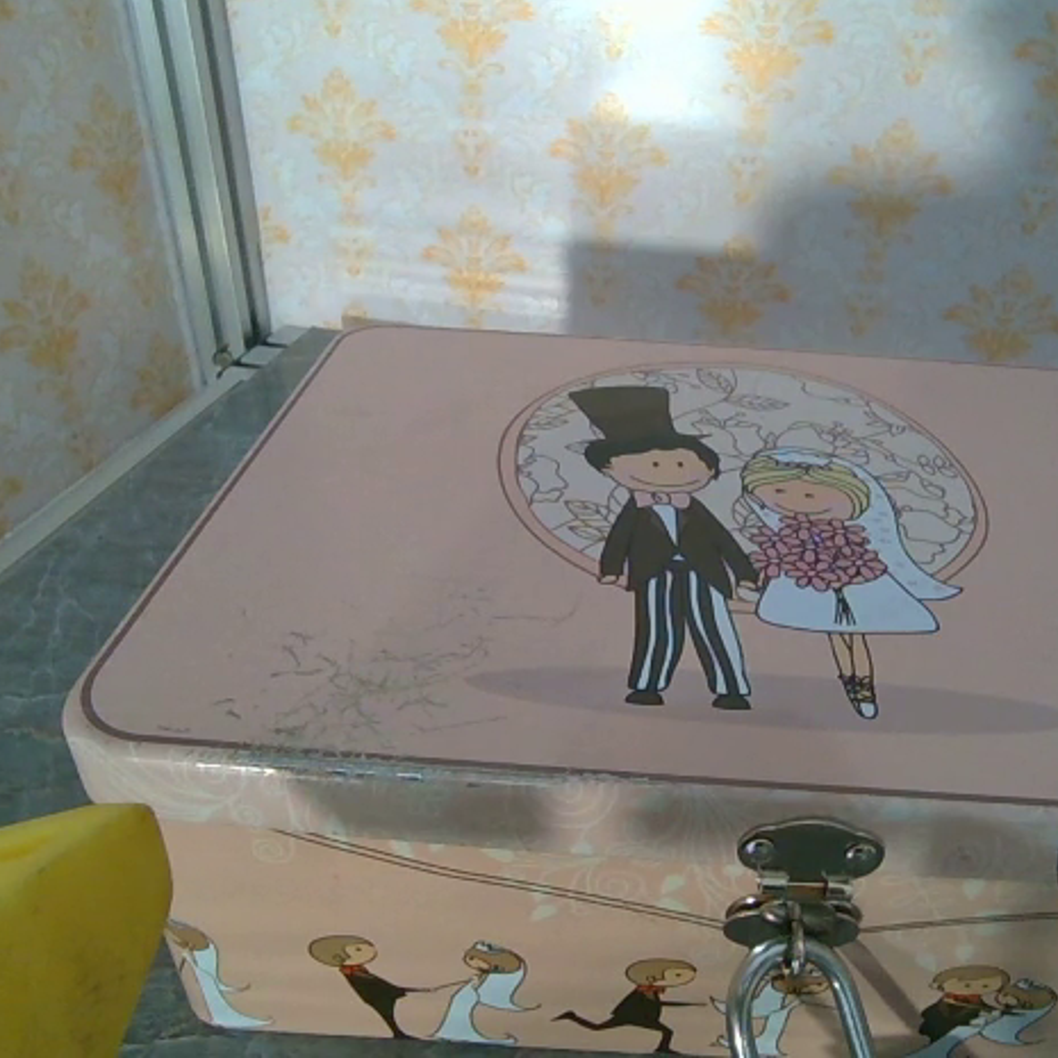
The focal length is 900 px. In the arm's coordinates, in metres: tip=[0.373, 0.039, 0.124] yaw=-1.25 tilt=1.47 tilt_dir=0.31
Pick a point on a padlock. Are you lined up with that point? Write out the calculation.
Padlock: pixel (745, 1025)
Going straight down, the gripper lands at: (595, 1000)
Gap right in the picture: about 0.026 m
Gap up in the picture: about 0.019 m, ignoring height (the point only appears below the landing spot because of the viewpoint)
Picture right, in the arm's axes = (cos(yaw), sin(yaw)) = (cos(-1.25), sin(-1.25)) = (0.315, -0.949)
Picture up, in the arm's axes = (-sin(yaw), cos(yaw)) = (0.949, 0.315)
Move = gap right * picture right + gap up * picture up = 0.026 * (0.315, -0.949) + 0.019 * (0.949, 0.315) = (0.026, -0.019) m
Target = tip + move = (0.373, 0.039) + (0.026, -0.019) = (0.399, 0.020) m
Distance to move = sqrt(0.026^2 + (-0.019)^2) = 0.032 m
Lined up (within 0.02 m)? 0.032 >= 0.02, so no
